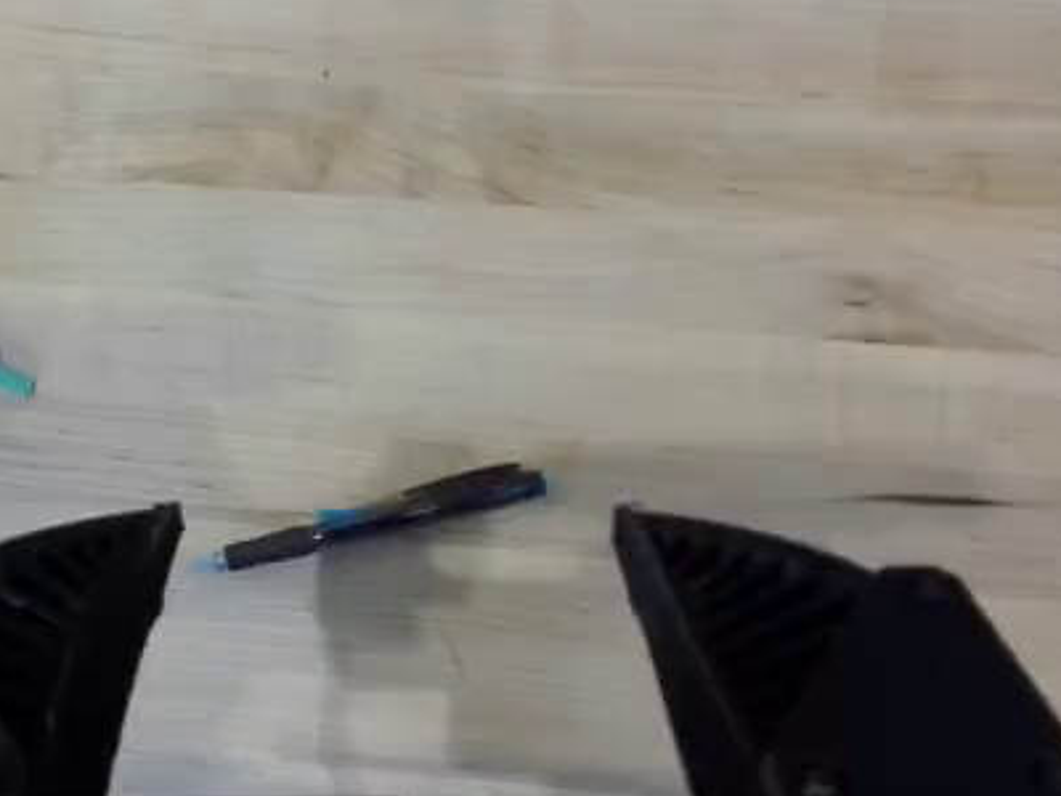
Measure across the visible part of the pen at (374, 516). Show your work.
True size: about 14.1 cm
Opposite edges: (196, 561), (538, 475)
Size in pixels = sqrt((538 - 196)^2 + (561 - 475)^2) = 353 px
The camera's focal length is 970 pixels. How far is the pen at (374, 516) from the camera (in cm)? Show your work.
Distance from the camera = focal length * true size / size in pixels = 970 * 14.1 / 353 = 38.7 cm
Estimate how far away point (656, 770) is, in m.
0.37
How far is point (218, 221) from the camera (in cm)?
40.1
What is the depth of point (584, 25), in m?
0.39
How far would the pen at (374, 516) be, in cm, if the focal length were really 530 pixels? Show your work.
Distance from the camera = focal length * true size / size in pixels = 530 * 14.1 / 353 = 21.2 cm
